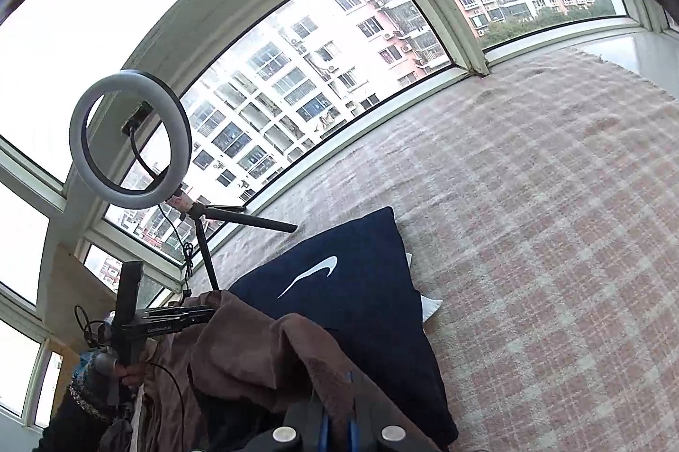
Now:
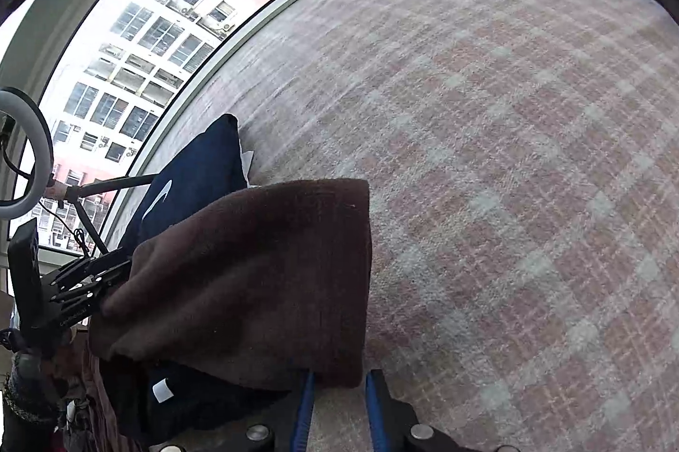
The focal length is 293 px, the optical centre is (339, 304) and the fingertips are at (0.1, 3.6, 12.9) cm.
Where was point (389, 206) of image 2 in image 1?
[526, 350]
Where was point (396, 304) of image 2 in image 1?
[516, 420]
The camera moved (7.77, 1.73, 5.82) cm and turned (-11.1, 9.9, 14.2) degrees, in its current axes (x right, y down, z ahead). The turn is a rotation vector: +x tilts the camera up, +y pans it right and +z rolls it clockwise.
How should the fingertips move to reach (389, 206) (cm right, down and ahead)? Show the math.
Match in image 1: (526, 350)
Lens distortion: too large to triangulate
Depth by eye ≈ 14.4 cm
Right of the camera ≈ 2.6 cm
Down from the camera ≈ -5.1 cm
From the fingertips = (right, down, depth) - fingertips = (2.6, -5.1, 14.4) - (0.1, 3.6, 12.9) = (2.5, -8.7, 1.5) cm
Would the fingertips close on that exact spot? no
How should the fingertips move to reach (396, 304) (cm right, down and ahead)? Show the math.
Match in image 1: (516, 420)
Lens distortion: too large to triangulate
Depth by eye ≈ 13.5 cm
Right of the camera = (x - centre x) · depth / focal length = (396 - 339) · 13.5 / 293 = 2.6 cm
Down from the camera = (y - centre y) · depth / focal length = (304 - 304) · 13.5 / 293 = 0.0 cm
From the fingertips = (right, down, depth) - fingertips = (2.6, 0.0, 13.5) - (0.1, 3.6, 12.9) = (2.5, -3.6, 0.6) cm
Would the fingertips close on that exact spot? no
